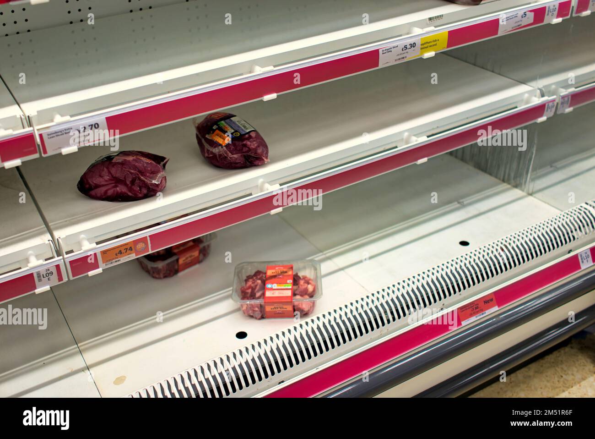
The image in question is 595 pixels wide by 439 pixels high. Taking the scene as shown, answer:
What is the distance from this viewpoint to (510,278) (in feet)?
8.36

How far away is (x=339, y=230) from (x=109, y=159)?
1.11 metres

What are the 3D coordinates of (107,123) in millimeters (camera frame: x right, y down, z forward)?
(-498, -250, 1630)

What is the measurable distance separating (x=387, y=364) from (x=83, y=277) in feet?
4.00

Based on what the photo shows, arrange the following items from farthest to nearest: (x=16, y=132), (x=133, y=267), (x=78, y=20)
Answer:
(x=133, y=267) > (x=78, y=20) > (x=16, y=132)

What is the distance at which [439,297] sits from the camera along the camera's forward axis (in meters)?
2.38

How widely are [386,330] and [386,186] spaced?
37.8 inches

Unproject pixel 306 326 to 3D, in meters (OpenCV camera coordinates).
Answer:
(0.03, 0.37, 2.19)

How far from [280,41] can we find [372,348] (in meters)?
1.11

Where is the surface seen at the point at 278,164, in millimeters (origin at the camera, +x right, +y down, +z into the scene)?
(-62, -186, 2098)

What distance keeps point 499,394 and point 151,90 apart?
1964mm

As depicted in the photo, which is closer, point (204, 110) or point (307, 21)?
point (204, 110)

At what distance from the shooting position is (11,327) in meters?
2.22

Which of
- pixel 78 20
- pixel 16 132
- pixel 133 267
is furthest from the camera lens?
pixel 133 267

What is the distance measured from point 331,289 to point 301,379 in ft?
1.34

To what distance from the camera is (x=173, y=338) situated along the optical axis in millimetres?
2191

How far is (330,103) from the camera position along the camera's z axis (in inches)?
98.2

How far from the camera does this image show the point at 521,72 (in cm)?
273

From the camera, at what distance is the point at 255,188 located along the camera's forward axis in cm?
204

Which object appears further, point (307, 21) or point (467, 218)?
point (467, 218)

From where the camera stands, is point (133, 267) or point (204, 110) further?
point (133, 267)

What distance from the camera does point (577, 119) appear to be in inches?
133

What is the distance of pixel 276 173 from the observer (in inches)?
81.2
